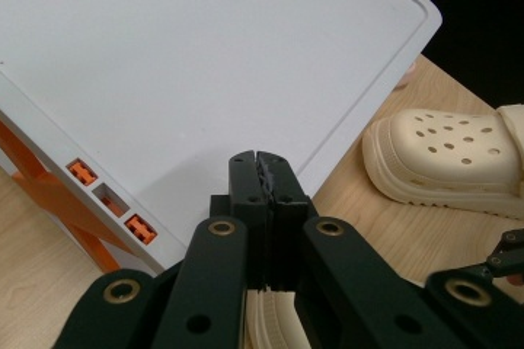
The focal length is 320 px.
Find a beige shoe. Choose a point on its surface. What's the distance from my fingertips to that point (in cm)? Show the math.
Where the fingertips would meet: pixel (252, 180), depth ≈ 11.2 cm
Beige shoe: pixel (447, 159), depth ≈ 30.3 cm
Ahead = object depth - fingertip depth = 30.3 - 11.2 = 19.1 cm
Right of the fingertips ≈ 20.6 cm
Down from the fingertips ≈ -1.7 cm
Straight-line distance = √(ahead² + right² + down²) = √(19.1² + 20.6² + (-1.7)²) = 28.1 cm
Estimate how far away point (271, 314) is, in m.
0.26
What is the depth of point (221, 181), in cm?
11.3
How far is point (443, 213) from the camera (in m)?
0.35
